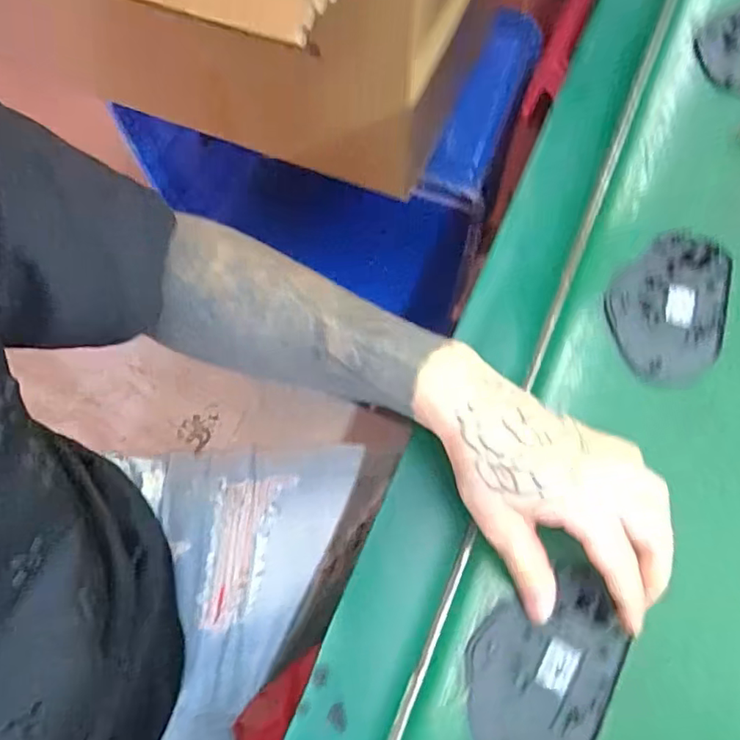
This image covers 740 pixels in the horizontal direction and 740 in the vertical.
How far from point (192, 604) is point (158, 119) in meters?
0.633

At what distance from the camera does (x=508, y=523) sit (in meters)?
0.277

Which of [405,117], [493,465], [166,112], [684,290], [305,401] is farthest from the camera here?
[305,401]

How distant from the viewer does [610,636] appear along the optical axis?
0.296 metres

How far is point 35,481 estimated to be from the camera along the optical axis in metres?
0.251

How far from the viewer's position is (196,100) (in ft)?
2.388

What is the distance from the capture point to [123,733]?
0.371m

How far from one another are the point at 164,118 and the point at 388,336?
0.627 m

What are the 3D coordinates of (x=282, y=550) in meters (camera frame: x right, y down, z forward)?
(-0.079, 0.162, 0.497)

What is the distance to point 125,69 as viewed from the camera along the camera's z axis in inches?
27.80

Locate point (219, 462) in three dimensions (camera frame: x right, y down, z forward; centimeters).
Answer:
(-13.7, 8.5, 50.8)

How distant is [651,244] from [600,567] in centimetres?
23.3

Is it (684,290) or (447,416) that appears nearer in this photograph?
(447,416)

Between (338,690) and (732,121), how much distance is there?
0.486 m

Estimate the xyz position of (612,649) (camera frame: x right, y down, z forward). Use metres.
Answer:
(0.131, 0.151, 0.295)

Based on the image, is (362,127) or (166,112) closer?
(362,127)

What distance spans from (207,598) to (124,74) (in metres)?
0.639

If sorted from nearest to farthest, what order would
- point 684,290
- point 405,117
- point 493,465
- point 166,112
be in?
point 493,465, point 684,290, point 405,117, point 166,112

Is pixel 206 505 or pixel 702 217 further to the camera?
pixel 206 505

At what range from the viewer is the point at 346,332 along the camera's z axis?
0.303m

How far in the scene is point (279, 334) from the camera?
314 millimetres

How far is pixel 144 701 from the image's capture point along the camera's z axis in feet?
1.293

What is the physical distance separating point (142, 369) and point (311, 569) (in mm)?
876
